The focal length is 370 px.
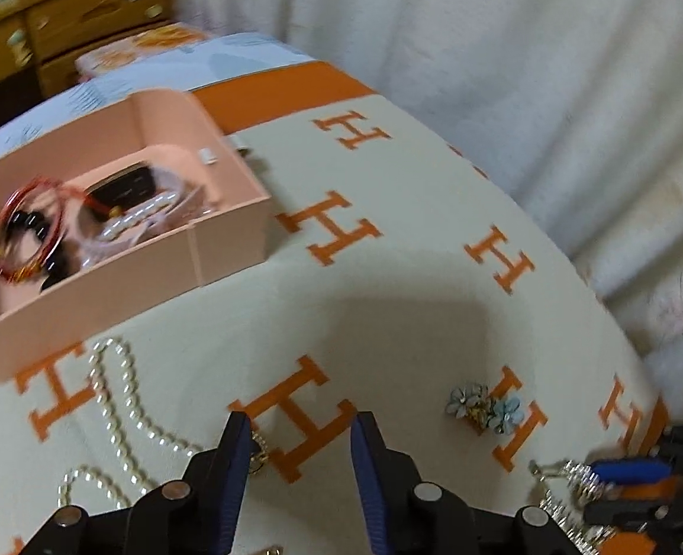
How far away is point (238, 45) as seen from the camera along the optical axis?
0.345m

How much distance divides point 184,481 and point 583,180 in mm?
371

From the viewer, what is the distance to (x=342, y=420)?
15.6cm

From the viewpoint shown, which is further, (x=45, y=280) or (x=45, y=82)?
(x=45, y=82)

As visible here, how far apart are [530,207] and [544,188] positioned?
28 mm

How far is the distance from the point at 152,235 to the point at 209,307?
0.155 ft

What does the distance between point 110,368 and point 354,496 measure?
128 mm

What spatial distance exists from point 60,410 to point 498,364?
0.763 feet

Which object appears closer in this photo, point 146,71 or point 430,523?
point 430,523

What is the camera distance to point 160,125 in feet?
0.682

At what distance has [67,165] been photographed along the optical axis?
18.2 centimetres

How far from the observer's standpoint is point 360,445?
0.323ft

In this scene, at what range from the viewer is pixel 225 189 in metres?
0.185

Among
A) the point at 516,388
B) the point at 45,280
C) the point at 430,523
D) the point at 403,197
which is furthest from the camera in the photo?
the point at 403,197

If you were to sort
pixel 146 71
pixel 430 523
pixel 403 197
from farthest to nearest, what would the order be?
pixel 146 71 → pixel 403 197 → pixel 430 523

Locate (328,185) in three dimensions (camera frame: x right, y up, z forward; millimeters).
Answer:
(-8, 60, 234)

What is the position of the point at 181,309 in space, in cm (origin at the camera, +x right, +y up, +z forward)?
(-7.8, -1.4, 16.7)

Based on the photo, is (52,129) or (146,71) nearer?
(52,129)

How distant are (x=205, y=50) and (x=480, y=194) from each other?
319 mm

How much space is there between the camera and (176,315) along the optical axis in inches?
6.46

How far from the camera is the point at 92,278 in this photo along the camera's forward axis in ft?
0.397

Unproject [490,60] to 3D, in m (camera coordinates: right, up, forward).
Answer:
(0.162, 0.234, 0.314)

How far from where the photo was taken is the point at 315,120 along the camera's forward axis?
27.3cm
